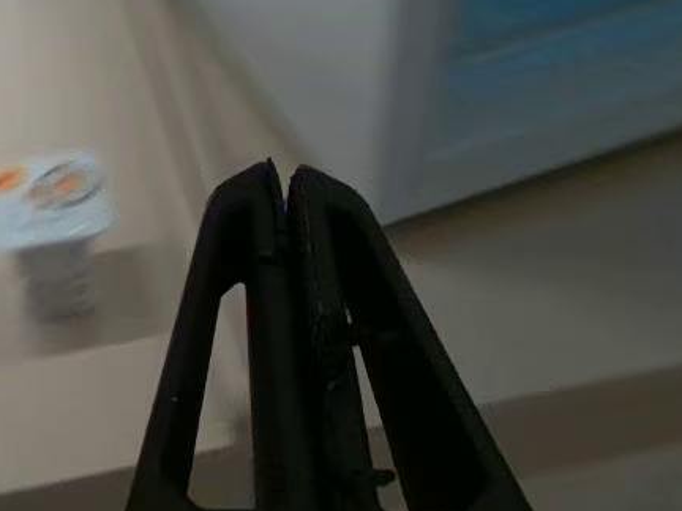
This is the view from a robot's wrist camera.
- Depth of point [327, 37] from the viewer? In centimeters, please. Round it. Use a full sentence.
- The depth of point [327, 37] is 52 centimeters.
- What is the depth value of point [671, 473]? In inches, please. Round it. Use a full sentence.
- From the lens, point [671, 473] is about 34 inches away.
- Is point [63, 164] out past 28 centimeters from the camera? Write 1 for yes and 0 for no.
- 1
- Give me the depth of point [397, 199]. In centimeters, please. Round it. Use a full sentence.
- In camera coordinates, point [397, 199] has a depth of 54 centimeters.
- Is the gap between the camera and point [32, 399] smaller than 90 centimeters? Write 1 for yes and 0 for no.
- 1
